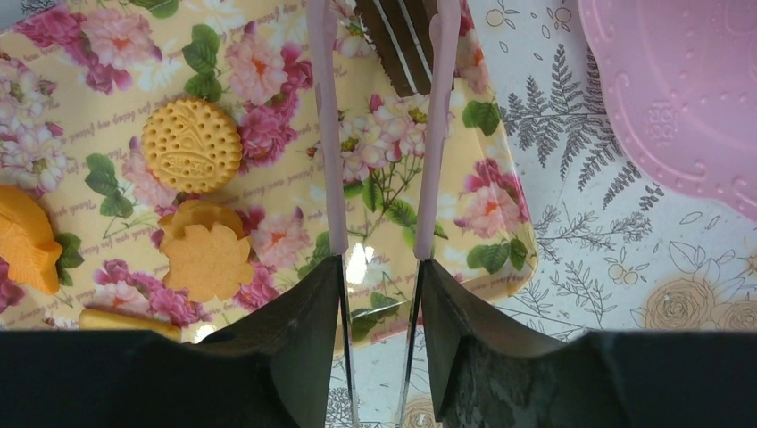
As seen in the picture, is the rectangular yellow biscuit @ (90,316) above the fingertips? no
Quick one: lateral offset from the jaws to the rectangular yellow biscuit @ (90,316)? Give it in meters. left 0.168 meters
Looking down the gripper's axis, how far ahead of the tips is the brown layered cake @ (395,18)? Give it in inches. about 3.4 inches
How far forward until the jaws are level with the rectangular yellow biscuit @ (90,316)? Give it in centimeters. about 1.6 centimeters
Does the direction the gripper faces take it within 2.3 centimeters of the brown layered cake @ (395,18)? no
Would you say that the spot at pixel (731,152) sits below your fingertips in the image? no
